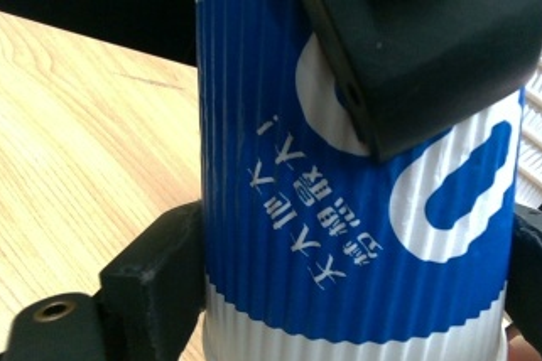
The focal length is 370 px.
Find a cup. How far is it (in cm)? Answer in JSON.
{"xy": [357, 247], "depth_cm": 5.8}
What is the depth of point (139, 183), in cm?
25.5
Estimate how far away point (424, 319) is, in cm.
6.2
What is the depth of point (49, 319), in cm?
5.8
